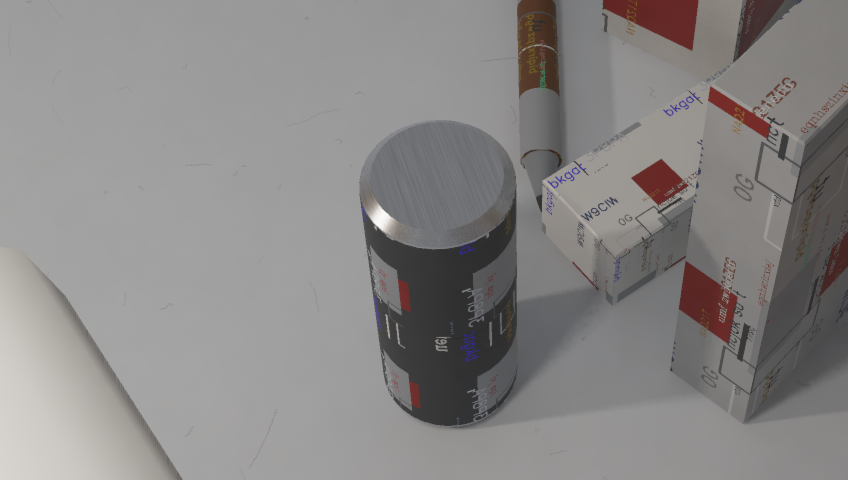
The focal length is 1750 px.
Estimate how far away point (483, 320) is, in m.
0.622
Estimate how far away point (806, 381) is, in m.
0.689
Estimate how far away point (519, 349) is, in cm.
70.3
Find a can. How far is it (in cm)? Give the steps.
Position in the image: (443, 269)
Edges: (370, 275), (516, 271)
Span in the image = sqrt((516 - 370)^2 + (275 - 271)^2) = 146 px
Actual span: about 5.1 cm
Depth = focal length * actual span / span in the image = 1750 * 5.1 / 146 = 61.1 cm
